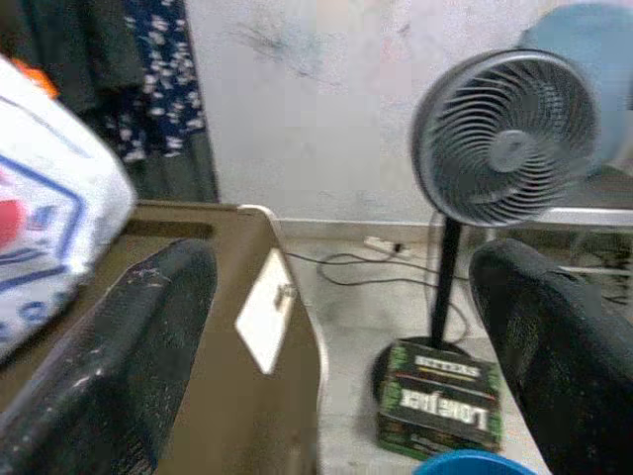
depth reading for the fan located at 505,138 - 56.4 centimetres
